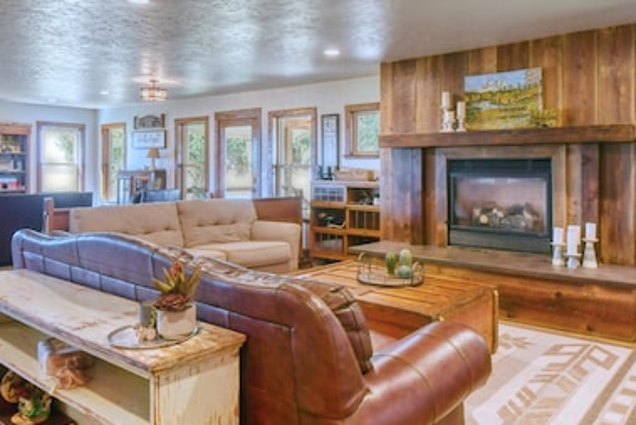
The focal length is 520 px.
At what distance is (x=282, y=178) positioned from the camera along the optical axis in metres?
7.93

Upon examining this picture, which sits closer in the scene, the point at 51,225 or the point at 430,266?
the point at 430,266

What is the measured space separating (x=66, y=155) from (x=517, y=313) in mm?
9350

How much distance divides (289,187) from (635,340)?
507 cm

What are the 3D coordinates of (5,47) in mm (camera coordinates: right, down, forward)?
(-3133, -1657, 5077)

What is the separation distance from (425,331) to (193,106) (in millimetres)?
7771

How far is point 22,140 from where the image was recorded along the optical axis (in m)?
9.65

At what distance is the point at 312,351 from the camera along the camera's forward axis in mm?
1433

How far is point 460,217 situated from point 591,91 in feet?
5.55

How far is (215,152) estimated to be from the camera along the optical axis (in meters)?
8.74

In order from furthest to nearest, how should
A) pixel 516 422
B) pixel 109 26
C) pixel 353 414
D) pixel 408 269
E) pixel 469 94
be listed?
pixel 469 94 → pixel 109 26 → pixel 408 269 → pixel 516 422 → pixel 353 414

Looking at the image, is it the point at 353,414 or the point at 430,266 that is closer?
the point at 353,414

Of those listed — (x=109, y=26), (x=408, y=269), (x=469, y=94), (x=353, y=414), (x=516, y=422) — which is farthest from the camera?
(x=469, y=94)

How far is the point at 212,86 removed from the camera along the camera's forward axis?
7585 mm

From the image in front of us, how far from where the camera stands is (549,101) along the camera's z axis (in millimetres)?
4617

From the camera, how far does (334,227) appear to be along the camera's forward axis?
6689 mm

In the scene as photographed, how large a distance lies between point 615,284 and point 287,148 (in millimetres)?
5083

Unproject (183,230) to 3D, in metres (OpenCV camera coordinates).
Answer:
(-1.38, 0.18, 5.33)

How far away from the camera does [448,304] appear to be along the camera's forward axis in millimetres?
2931

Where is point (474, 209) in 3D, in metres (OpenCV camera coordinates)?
(1.57, -0.04, 5.20)

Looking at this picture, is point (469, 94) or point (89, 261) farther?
point (469, 94)

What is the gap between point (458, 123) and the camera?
200 inches

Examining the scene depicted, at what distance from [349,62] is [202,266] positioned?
4486 millimetres
